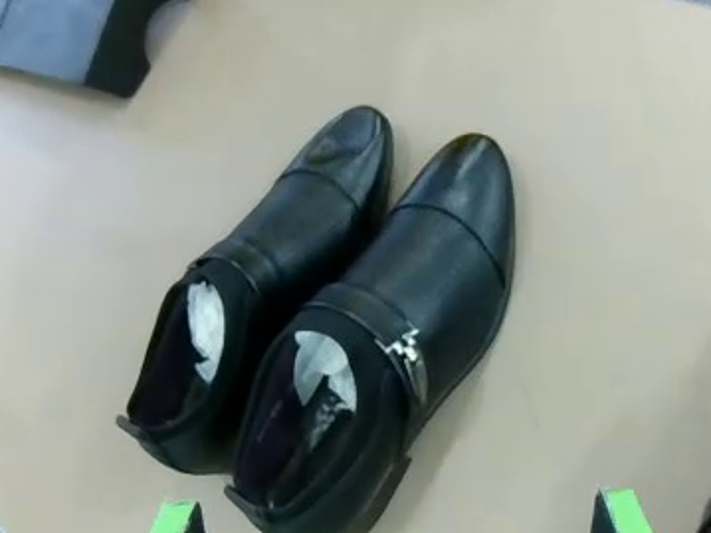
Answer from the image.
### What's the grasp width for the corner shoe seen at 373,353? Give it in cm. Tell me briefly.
Probably around 9.4 centimeters.

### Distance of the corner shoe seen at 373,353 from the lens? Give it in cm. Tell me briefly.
36.2 centimeters, roughly.

